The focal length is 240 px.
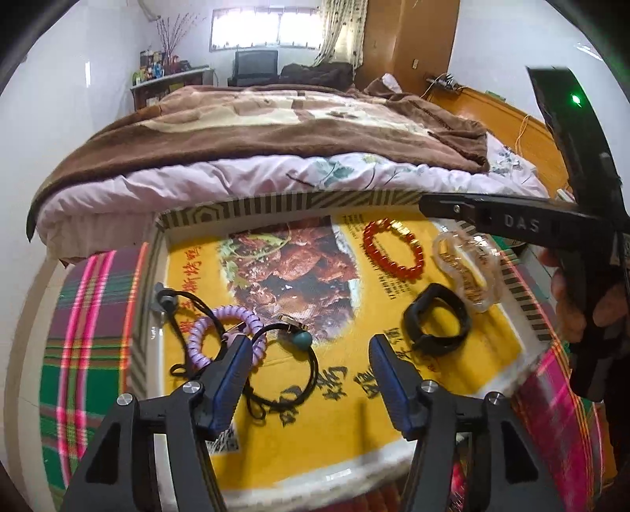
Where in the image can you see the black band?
(437, 319)

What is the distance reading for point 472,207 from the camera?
11.8 cm

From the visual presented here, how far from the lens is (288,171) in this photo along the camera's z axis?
1.448ft

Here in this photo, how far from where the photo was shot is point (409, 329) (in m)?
0.16

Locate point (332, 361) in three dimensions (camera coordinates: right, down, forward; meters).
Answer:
(0.013, 0.056, 0.152)

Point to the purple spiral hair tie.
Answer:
[225, 333]

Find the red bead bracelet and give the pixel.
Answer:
(392, 250)

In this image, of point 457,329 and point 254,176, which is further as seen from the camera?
point 254,176

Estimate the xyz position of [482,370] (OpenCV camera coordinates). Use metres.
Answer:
(0.141, 0.079, 0.153)

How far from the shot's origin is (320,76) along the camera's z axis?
5.414ft

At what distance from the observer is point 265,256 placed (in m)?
0.21

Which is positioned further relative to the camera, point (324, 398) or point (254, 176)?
point (254, 176)

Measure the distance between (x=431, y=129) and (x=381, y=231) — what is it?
1150mm

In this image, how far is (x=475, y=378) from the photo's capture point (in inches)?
5.86

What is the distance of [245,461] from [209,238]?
192 millimetres

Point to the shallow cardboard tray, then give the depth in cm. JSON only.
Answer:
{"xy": [299, 203], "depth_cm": 23.1}

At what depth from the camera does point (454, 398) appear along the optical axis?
6.7cm

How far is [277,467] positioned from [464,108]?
6.801 ft

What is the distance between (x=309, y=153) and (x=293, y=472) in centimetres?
55.1

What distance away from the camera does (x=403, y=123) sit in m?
0.98
